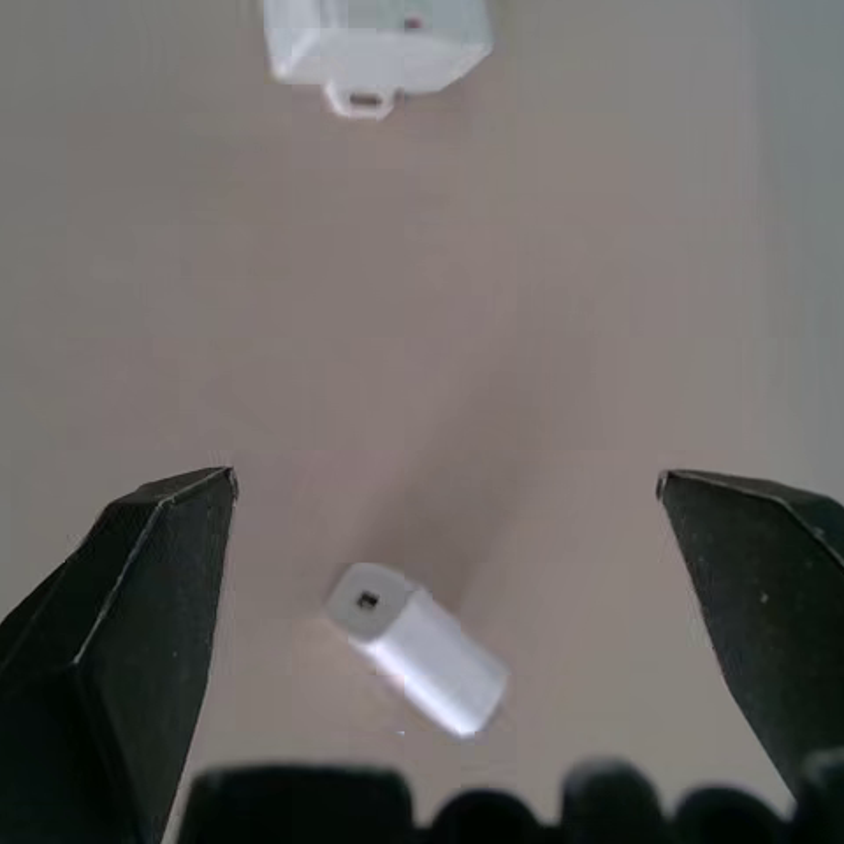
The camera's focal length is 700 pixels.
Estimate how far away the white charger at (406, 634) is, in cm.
22.8
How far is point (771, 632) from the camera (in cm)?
7.6
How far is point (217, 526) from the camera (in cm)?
9.8
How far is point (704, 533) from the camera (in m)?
0.091
